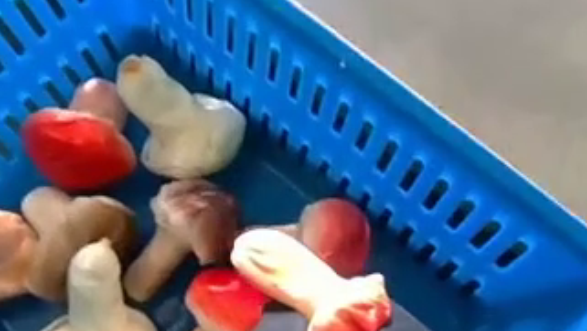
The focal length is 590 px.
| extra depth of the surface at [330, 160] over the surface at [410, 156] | 2.5 centimeters. |
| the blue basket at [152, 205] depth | 15.6 centimeters. |
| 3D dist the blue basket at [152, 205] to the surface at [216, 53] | 4.3 centimeters. |
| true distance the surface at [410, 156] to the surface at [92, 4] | 9.5 centimeters. |
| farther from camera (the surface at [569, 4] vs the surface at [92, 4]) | The surface at [569, 4]. |
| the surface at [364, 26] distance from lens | 114.4 centimeters. |
